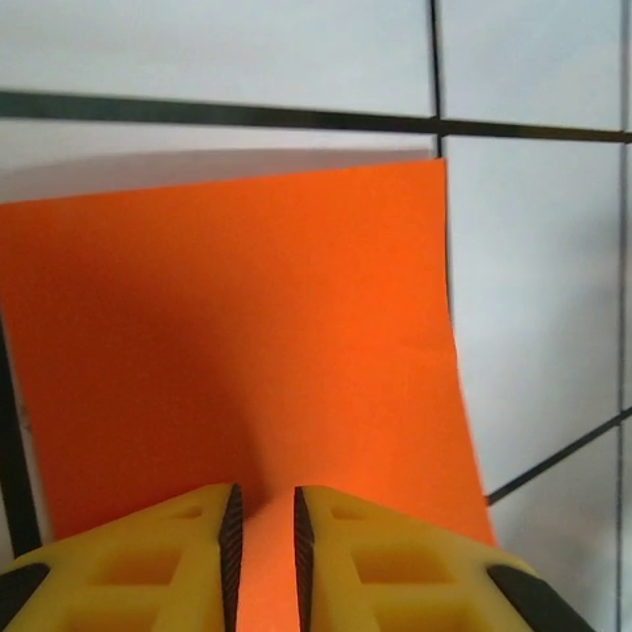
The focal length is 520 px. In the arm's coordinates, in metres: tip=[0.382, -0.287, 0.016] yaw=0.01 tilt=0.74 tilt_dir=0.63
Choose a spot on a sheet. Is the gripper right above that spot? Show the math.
Sheet: pixel (224, 356)
Spot straight below the gripper: (255, 501)
Gap right in the picture ≈ -0.007 m
Gap up in the picture ≈ 0.028 m
Picture right, in the arm's axes = (cos(yaw), sin(yaw)) = (cos(0.01), sin(0.01)) = (1.000, 0.010)
Picture up, in the arm's axes = (-sin(yaw), cos(yaw)) = (-0.010, 1.000)
Move = gap right * picture right + gap up * picture up = -0.007 * (1.000, 0.010) + 0.028 * (-0.010, 1.000) = (-0.007, 0.028) m
Goal = tip + move = (0.382, -0.287) + (-0.007, 0.028) = (0.375, -0.259) m
Distance to move = sqrt((-0.007)^2 + 0.028^2) = 0.029 m
Lined up (within 0.02 m)? 0.029 >= 0.02, so no
